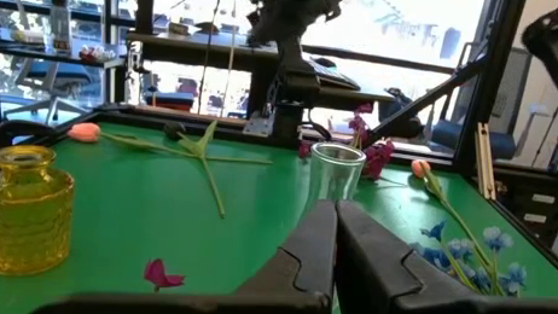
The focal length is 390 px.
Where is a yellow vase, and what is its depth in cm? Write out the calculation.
Pixel: (22, 210)
Edges: (19, 275), (23, 145)
Span in the image = √((23 − 19)² + (275 − 145)²) = 130 px
Physical span ≈ 11.1 cm
Depth = focal length × physical span ÷ span in the image = 390 × 11.1 ÷ 130 = 33.3 cm
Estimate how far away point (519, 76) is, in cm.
258.3
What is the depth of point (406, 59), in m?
3.482
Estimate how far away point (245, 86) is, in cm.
115.4
